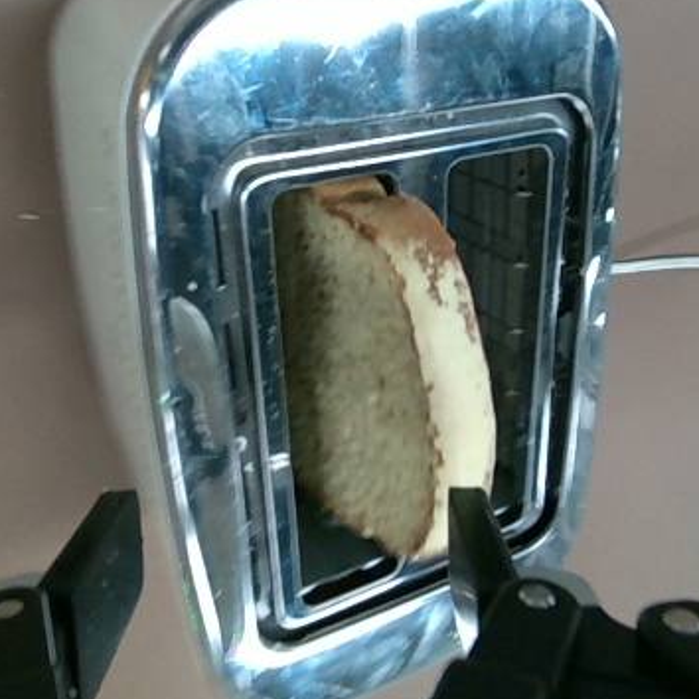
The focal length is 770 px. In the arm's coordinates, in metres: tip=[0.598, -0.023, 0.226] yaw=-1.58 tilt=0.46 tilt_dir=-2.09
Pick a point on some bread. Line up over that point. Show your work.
Bread: at (389, 405)
Going straight down, the gripper lands at: (233, 416)
Error right in the image ≈ 0.035 m
Error up in the image ≈ 0.005 m
Image right, in the arm's axes = (cos(yaw), sin(yaw)) = (cos(-1.58), sin(-1.58)) = (-0.009, -1.000)
Image up, in the arm's axes = (-sin(yaw), cos(yaw)) = (1.000, -0.009)
Move = error right × image right + error up × image up = 0.035 × (-0.009, -1.000) + 0.005 × (1.000, -0.009) = (0.005, -0.035) m
New position = tip + move = (0.598, -0.023) + (0.005, -0.035) = (0.603, -0.058) m
Distance to move = √(0.005² + (-0.035)²) = 0.035 m
Lined up before the move (within 0.02 m)? 0.035 ≥ 0.02, so no
